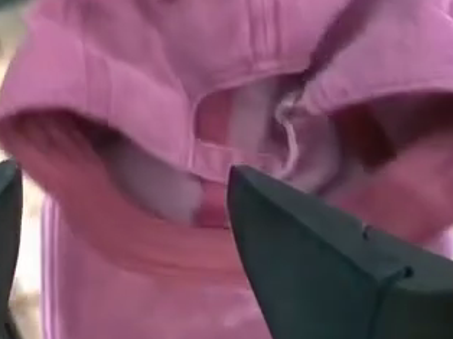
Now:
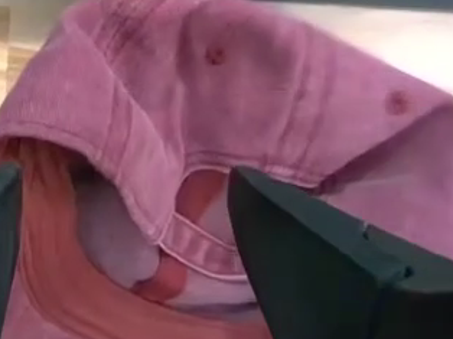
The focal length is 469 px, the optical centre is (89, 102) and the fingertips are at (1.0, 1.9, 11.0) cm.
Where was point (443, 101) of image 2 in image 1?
out of view
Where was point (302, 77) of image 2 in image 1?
out of view
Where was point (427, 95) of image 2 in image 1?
out of view
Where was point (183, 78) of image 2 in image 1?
[152, 25]
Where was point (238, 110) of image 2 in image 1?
[204, 29]
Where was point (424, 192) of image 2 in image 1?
[399, 27]
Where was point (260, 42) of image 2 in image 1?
out of view
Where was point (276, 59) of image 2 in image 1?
out of view
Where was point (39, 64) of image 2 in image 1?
[19, 59]
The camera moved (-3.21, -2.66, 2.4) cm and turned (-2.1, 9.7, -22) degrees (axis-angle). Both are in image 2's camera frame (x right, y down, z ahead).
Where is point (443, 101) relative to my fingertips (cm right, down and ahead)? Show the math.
In image 1: out of view, so can't triangulate
Estimated depth ≈ 18.1 cm
Right of the camera ≈ 13.9 cm
Down from the camera ≈ 0.0 cm
From the fingertips = (right, down, depth) - fingertips = (13.9, 0.0, 18.1) - (1.0, 1.9, 11.0) = (12.9, -1.9, 7.1) cm
Would closing now pinch that exact spot? no
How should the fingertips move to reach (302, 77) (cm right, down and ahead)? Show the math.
In image 1: out of view, so can't triangulate
Estimated depth ≈ 17.4 cm
Right of the camera = (x - centre x) * depth / focal length = (302 - 89) * 17.4 / 469 = 7.9 cm
Down from the camera = (y - centre y) * depth / focal length = (77 - 102) * 17.4 / 469 = -0.9 cm
From the fingertips = (right, down, depth) - fingertips = (7.9, -0.9, 17.4) - (1.0, 1.9, 11.0) = (6.9, -2.8, 6.4) cm
Would closing now pinch that exact spot? no
